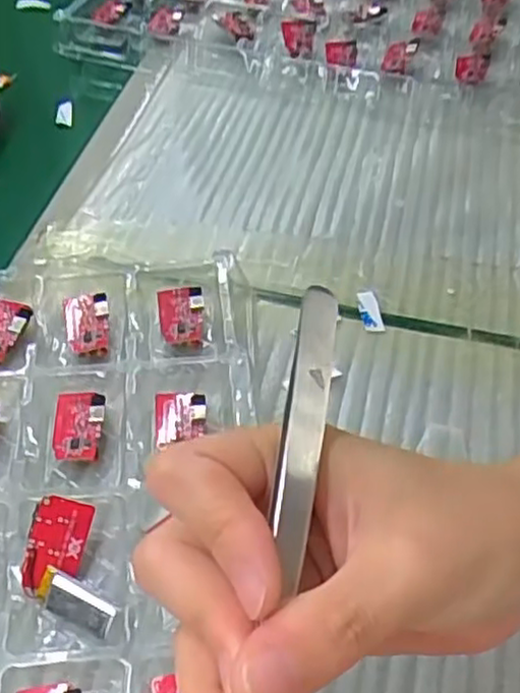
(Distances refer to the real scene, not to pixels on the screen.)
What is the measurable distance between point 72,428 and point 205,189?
0.653 feet

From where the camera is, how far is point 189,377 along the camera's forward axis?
33.9 cm

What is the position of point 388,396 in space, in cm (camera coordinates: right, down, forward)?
(5.9, 2.4, 34.4)

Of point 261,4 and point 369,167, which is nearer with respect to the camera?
point 369,167

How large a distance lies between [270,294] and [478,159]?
0.613 ft

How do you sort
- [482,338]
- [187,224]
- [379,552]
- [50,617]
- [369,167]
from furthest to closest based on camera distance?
[369,167] → [187,224] → [482,338] → [50,617] → [379,552]

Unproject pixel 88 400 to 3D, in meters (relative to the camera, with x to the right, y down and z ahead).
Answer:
(-0.075, 0.024, 0.318)

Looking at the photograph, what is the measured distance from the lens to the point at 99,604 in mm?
249

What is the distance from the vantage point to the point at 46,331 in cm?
35.6

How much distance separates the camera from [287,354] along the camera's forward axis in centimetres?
36.0

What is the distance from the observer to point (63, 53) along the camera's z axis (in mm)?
579

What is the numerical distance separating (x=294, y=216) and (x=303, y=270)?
46mm

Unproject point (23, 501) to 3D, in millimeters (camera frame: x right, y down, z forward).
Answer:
(-91, 60, 273)

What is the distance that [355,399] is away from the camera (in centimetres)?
34.2

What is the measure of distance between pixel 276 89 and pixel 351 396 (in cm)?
27.3

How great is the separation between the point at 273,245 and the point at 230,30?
0.239 metres

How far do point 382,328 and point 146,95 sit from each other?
30.9cm

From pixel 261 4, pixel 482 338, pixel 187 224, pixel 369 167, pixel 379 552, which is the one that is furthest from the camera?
pixel 261 4

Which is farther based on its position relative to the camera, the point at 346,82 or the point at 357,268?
the point at 346,82

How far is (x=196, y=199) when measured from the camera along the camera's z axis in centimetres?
44.7

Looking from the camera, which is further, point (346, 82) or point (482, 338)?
point (346, 82)

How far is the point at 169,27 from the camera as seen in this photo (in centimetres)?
59.5

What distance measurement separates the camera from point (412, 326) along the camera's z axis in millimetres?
381
